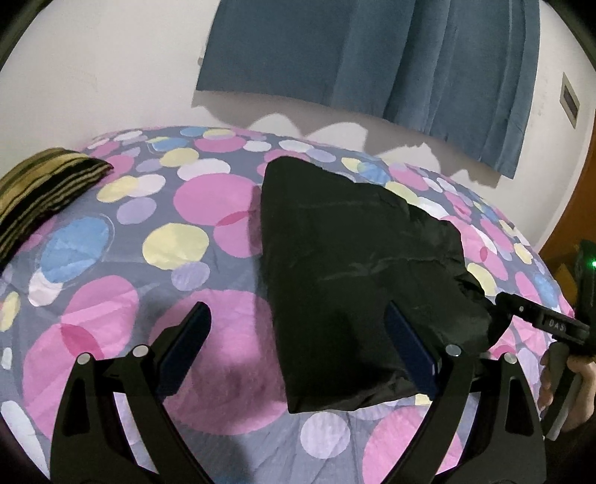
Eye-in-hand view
Length of the straight line joining the point at 145,203 and the black garment near 358,268? Answer in centimeters. approx. 37.4 centimetres
Estimate the distance that separates the point at 389,291 and the point at 384,172. Answer in centimeters. approx. 58.3 centimetres
Estimate the real-world distance between the point at 256,240 and the point at 326,77. Answer in centimeters. approx. 59.2 centimetres
From this vantage point, how far off is the point at 210,173? Answer in centimeters. approx. 46.1 centimetres
dist the point at 210,173 to the point at 428,80? Answer in centimeters. approx. 77.1 centimetres
What's the depth of the point at 428,80 in this frame? Answer in centimeters. approx. 55.7 centimetres
Is the black garment near 358,268 out past 34 centimetres from the camera? Answer yes or no. no
